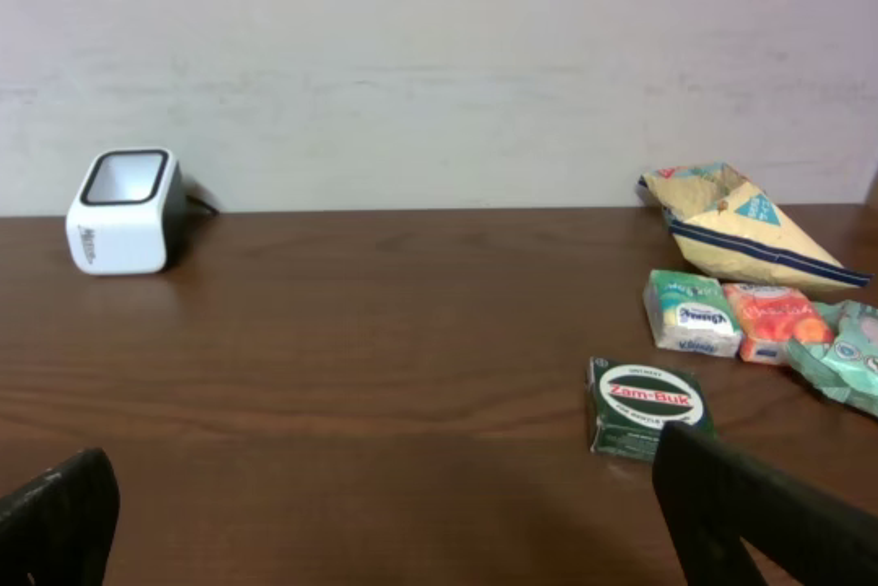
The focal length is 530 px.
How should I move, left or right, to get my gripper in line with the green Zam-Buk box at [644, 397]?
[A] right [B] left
A
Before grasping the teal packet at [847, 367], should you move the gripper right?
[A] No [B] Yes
B
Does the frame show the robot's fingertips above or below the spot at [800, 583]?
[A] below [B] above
B
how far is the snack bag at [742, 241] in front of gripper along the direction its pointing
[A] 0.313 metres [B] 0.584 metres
A
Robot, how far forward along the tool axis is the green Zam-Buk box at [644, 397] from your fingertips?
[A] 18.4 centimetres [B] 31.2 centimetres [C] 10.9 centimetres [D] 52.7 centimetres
A
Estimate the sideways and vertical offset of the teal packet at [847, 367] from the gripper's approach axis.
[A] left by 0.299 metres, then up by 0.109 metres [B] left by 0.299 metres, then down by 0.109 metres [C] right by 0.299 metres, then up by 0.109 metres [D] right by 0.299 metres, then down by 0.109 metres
D
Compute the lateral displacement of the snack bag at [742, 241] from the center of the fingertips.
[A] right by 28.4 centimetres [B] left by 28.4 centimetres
A
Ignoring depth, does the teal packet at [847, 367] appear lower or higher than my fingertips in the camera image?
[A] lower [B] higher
B
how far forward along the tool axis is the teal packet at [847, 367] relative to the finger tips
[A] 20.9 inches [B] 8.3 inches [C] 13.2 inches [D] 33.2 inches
B
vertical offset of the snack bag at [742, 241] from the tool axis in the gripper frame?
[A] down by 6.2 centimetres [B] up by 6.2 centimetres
A
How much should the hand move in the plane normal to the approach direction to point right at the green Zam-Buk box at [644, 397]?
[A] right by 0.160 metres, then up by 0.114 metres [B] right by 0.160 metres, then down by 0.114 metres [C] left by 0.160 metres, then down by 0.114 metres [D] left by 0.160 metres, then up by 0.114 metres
B
